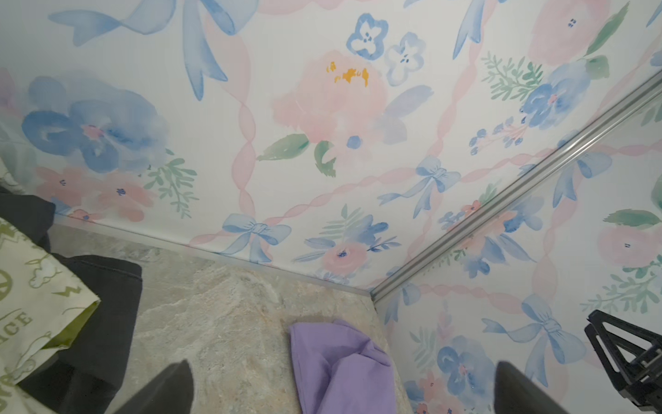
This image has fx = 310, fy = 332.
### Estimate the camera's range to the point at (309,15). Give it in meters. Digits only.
0.393

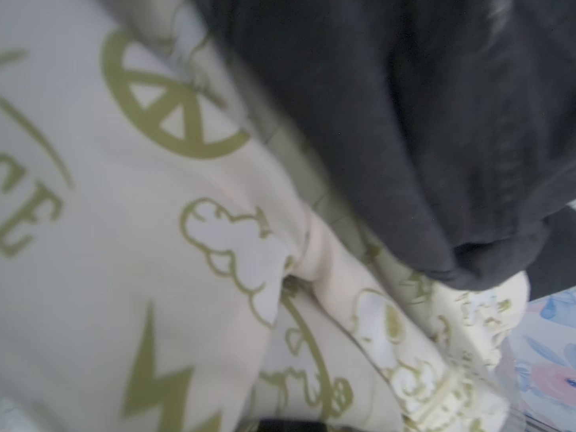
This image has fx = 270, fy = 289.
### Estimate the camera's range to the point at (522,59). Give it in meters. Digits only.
0.092

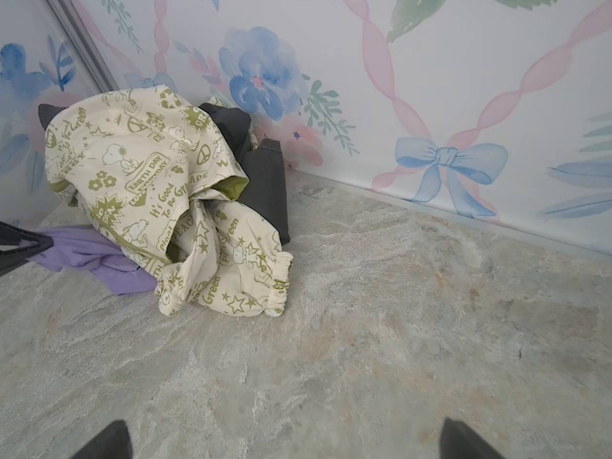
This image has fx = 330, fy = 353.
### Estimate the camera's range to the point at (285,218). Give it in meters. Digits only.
0.484

